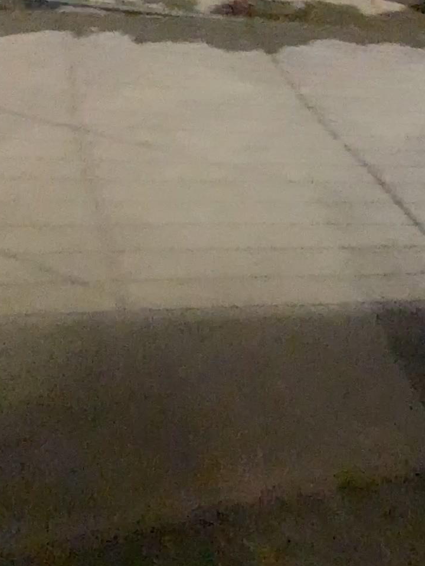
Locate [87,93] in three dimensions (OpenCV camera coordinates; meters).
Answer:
(-0.57, -0.86, 4.33)

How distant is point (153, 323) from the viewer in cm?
253

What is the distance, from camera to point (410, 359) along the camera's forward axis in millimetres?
2215

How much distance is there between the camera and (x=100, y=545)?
6.03ft

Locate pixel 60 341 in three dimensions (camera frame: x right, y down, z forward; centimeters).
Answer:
(-40, 15, 252)

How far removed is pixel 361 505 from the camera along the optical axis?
1826 millimetres

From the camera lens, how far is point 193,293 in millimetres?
2640

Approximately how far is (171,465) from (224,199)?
1.33 meters

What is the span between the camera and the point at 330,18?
468cm

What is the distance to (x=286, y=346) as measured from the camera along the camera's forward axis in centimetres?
235

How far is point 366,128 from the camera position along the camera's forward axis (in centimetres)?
351

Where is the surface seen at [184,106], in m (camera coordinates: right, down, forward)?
(-0.12, -0.75, 4.01)

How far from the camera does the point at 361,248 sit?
2.72m
